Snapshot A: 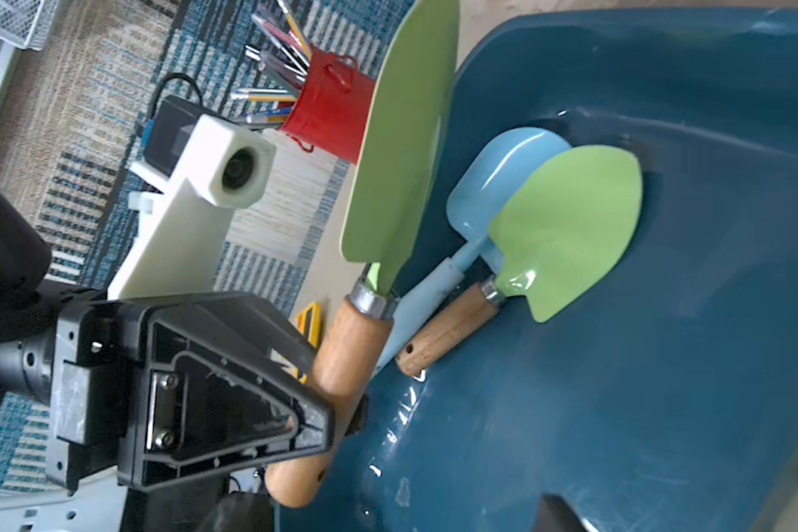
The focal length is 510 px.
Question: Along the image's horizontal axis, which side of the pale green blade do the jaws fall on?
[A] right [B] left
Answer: [B] left

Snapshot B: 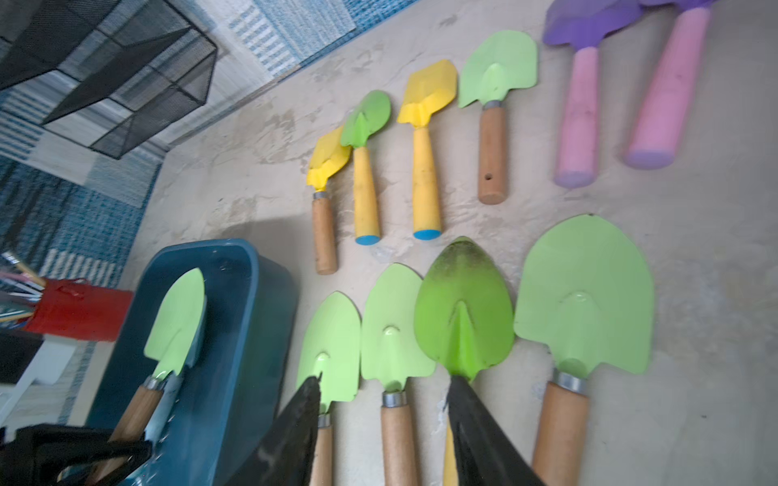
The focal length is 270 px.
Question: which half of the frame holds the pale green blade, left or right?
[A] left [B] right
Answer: [B] right

